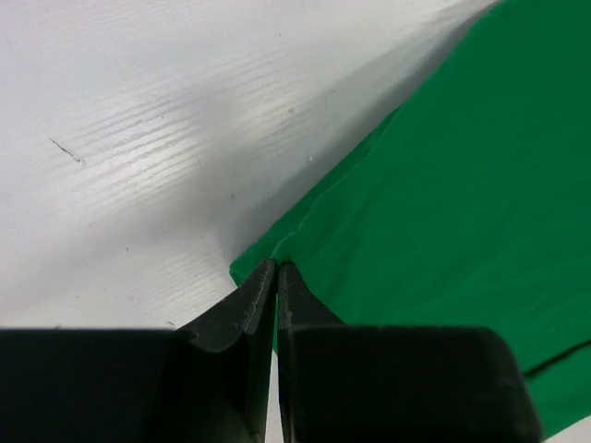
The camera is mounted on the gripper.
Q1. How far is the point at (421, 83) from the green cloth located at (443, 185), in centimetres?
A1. Close to 6.6 centimetres.

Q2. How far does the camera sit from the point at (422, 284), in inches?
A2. Looks like 9.9 inches.

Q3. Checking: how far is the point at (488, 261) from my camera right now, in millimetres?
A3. Roughly 259 millimetres from the viewpoint.

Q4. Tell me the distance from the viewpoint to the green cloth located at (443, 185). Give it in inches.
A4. Approximately 9.4 inches.

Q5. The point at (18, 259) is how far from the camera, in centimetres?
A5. About 19.8 centimetres.

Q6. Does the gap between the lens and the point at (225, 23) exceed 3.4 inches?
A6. yes

